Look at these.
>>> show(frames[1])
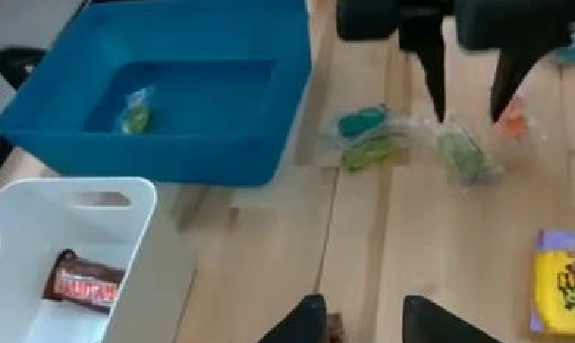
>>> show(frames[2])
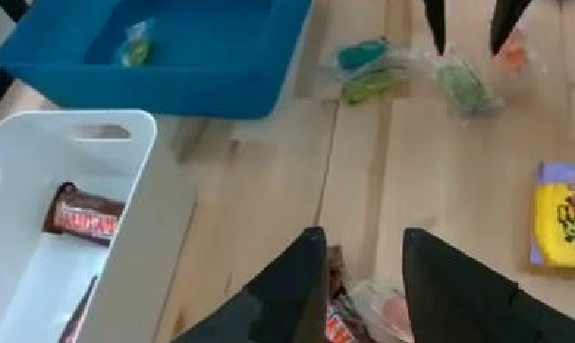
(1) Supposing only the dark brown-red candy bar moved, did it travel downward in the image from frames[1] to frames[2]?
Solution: no
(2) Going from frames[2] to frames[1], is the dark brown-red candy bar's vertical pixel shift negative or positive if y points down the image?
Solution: positive
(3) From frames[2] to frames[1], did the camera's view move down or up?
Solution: up
